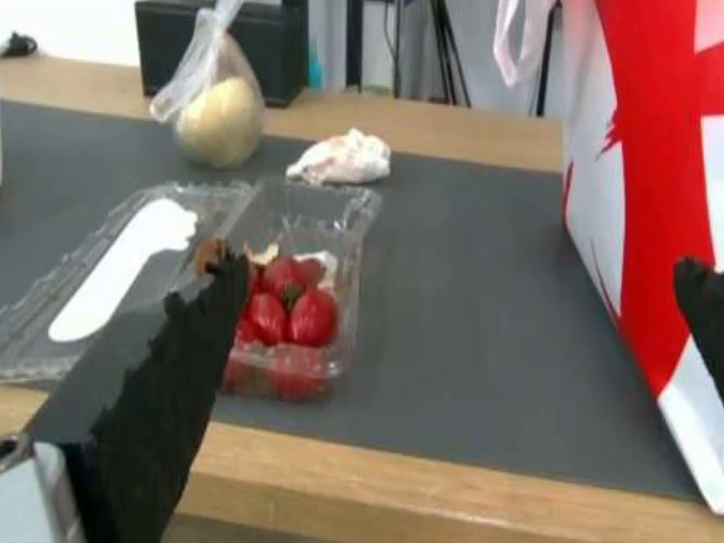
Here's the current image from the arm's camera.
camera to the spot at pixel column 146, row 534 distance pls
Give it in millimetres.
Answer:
85
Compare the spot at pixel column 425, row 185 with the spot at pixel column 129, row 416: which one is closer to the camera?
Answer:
spot at pixel column 129, row 416
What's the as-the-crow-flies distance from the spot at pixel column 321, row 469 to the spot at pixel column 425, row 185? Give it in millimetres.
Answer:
327
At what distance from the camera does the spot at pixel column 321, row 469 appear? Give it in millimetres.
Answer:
259
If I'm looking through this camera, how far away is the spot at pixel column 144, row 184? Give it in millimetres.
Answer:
515
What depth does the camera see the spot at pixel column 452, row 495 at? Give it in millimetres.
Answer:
248
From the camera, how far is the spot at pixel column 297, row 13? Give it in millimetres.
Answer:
804
